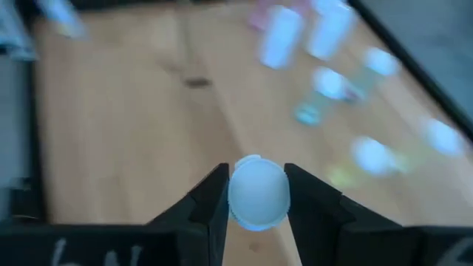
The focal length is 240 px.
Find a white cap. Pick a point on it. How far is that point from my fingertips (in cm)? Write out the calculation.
Where the fingertips would meet: at (259, 174), depth: about 10.9 cm
White cap: at (259, 185), depth: about 9.5 cm
Forward = object depth - fingertip depth = 9.5 - 10.9 = -1.4 cm
Right of the fingertips: about -0.2 cm
Down from the fingertips: about 0.2 cm
Straight-line distance = sqrt(forward^2 + right^2 + down^2) = sqrt((-1.4)^2 + (-0.2)^2 + 0.2^2) = 1.4 cm
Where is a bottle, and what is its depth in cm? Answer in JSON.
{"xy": [329, 84], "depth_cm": 21.0}
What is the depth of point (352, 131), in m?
0.26
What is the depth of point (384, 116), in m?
0.28
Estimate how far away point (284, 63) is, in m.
0.29
